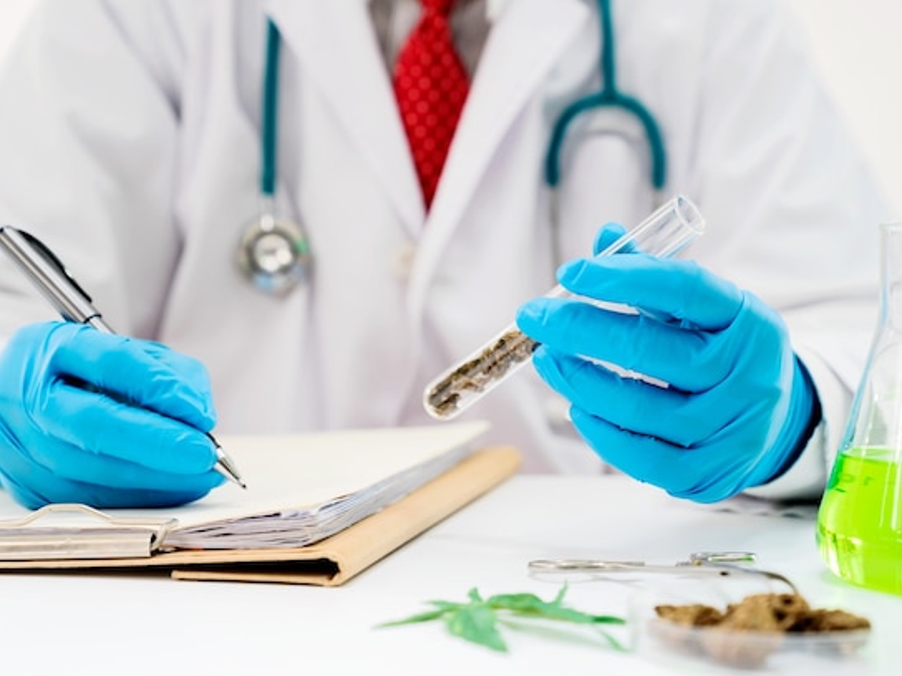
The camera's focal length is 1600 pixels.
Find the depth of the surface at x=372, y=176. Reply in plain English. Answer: In camera coordinates, the surface at x=372, y=176 has a depth of 37.7 in.
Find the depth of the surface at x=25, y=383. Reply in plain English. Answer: In camera coordinates, the surface at x=25, y=383 has a depth of 27.4 in.
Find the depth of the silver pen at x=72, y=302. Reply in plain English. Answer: In camera coordinates, the silver pen at x=72, y=302 has a depth of 28.2 in.
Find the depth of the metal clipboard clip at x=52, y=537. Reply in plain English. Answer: In camera coordinates, the metal clipboard clip at x=52, y=537 has a depth of 25.3 in.
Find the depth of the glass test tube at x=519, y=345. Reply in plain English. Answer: In camera coordinates, the glass test tube at x=519, y=345 has a depth of 26.9 in.
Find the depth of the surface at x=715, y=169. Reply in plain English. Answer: In camera coordinates, the surface at x=715, y=169 has a depth of 37.8 in.
